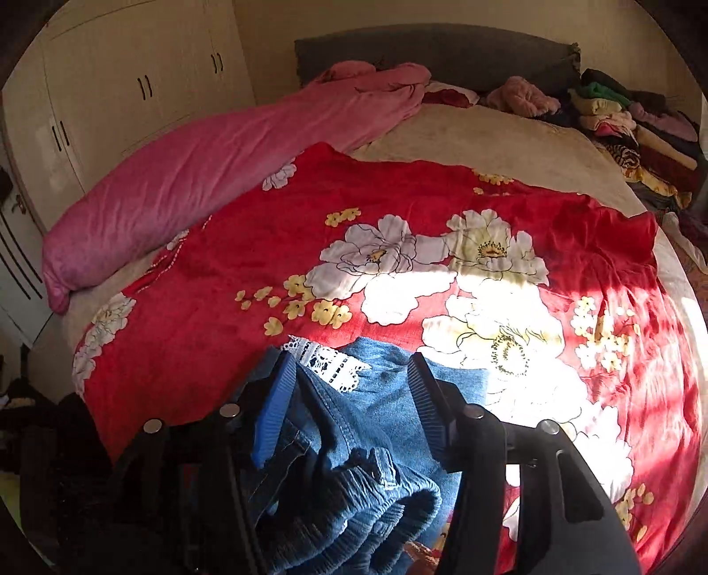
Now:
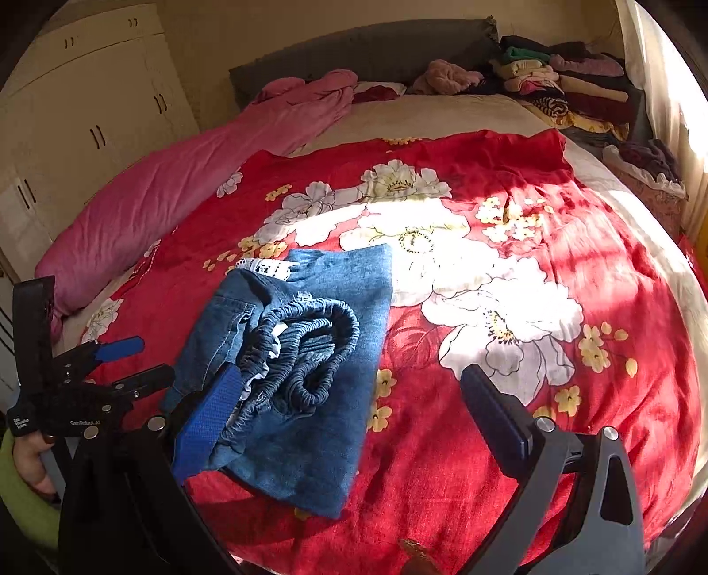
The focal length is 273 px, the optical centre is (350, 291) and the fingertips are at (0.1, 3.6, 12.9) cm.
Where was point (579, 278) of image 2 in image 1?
[642, 437]
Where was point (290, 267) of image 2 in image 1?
[357, 370]
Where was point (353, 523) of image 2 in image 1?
out of view
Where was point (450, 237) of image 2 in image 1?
[545, 354]
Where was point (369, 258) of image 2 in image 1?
[464, 390]
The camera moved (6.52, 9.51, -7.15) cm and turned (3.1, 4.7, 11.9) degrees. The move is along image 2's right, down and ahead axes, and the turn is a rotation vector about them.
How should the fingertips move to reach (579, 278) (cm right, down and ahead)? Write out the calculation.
In image 1: (642, 437)
Lens distortion: too large to triangulate
Depth ≈ 19.3 cm
Right of the camera ≈ 21.9 cm
Down from the camera ≈ -1.2 cm
From the fingertips = (right, down, depth) − fingertips = (21.9, -1.2, 19.3) − (0.1, 3.6, 12.9) = (21.8, -4.8, 6.4) cm
Between the fingers? no
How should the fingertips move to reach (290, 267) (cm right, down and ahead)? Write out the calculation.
In image 1: (357, 370)
Lens distortion: small
With the camera's turn undone = (357, 370) rotated by (-3.1, -4.7, -11.9) degrees = (353, 385)
Disparity in y = 385 − 267 = 118 px
Pixels from centre = 385 − 291 = 94 px
Depth = (focal length × move down − pixels from centre × move ahead) ÷ disparity = (273 × 9.51 − 94 × (-7.15)) ÷ 118 = (2596.23 − (-672.1)) ÷ 118 = 3268.33 ÷ 118 = 27.7 cm
Right of the camera ≈ -6.3 cm
Down from the camera ≈ -2.5 cm
From the fingertips = (right, down, depth) − fingertips = (-6.3, -2.5, 27.7) − (0.1, 3.6, 12.9) = (-6.4, -6.1, 14.8) cm
Between the fingers? no
